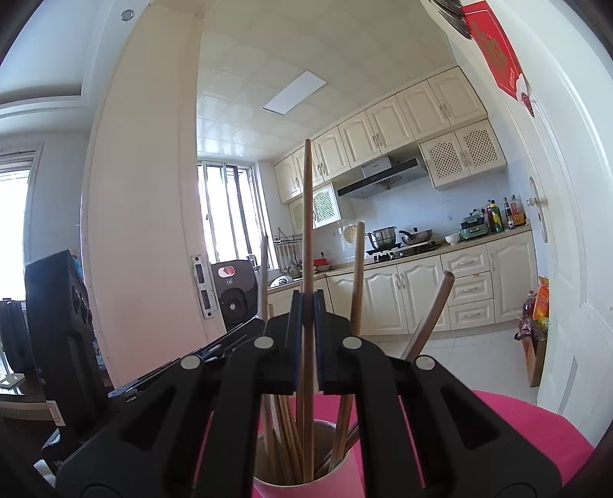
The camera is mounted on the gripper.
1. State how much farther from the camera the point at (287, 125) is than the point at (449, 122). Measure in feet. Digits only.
2.1
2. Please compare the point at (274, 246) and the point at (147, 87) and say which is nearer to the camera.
point at (147, 87)
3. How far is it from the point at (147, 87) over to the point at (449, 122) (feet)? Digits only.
6.9
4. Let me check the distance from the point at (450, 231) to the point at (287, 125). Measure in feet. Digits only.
6.4
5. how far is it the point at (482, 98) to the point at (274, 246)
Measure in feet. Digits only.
8.7
